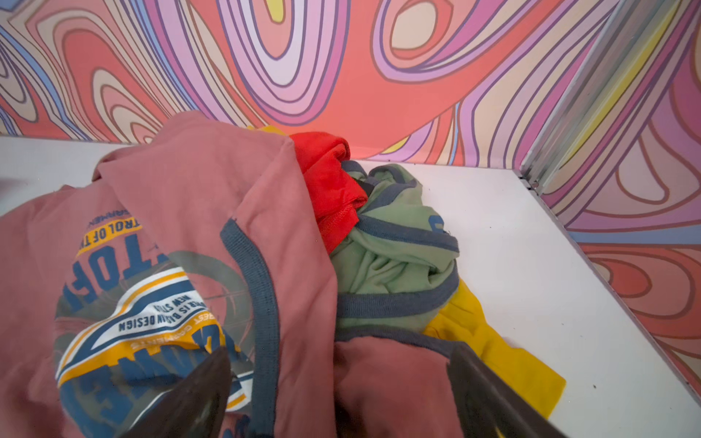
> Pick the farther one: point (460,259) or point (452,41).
point (452,41)
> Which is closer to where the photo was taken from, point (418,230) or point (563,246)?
point (418,230)
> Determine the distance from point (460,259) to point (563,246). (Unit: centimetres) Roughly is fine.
14 cm
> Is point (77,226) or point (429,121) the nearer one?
point (77,226)
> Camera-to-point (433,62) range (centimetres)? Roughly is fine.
37 cm
